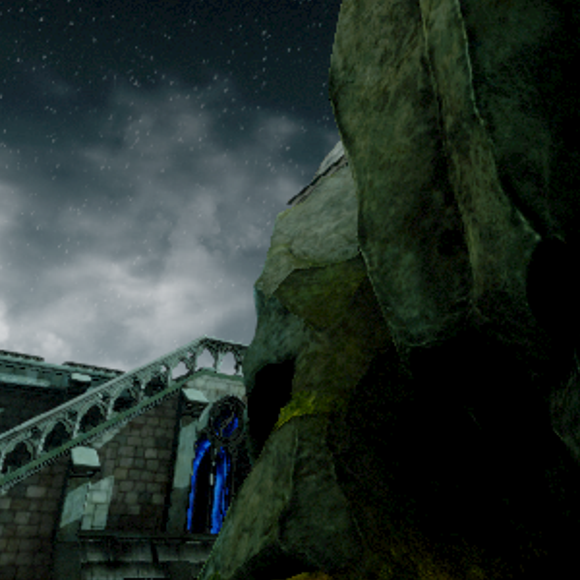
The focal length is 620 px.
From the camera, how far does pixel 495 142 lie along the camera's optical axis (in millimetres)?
4169

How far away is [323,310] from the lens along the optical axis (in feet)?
26.9

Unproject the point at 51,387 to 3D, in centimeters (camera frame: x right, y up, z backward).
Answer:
(-787, -304, -2372)

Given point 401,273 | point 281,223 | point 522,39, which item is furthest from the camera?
point 281,223

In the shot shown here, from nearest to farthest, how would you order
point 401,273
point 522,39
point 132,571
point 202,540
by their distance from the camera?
1. point 522,39
2. point 401,273
3. point 132,571
4. point 202,540

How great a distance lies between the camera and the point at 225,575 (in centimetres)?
648

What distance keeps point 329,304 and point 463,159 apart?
3893 millimetres

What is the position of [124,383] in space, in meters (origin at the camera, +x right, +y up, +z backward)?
(-5.21, -2.85, -22.57)

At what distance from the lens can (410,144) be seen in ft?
18.6

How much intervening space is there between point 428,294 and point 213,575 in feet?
11.6

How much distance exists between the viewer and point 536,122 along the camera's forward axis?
13.6ft

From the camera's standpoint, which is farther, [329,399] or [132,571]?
[132,571]

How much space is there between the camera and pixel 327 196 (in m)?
14.5

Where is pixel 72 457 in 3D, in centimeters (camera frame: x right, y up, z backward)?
(-609, -462, -2053)

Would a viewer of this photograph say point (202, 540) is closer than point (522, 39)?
No

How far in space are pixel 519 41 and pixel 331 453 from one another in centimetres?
411

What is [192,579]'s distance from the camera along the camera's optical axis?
66.9ft

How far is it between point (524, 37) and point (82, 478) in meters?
19.3

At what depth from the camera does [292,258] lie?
13724 millimetres

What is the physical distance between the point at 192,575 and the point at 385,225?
57.6 feet

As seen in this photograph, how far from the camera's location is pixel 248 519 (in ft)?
21.4

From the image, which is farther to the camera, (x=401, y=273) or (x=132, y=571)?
(x=132, y=571)

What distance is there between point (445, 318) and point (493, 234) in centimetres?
98
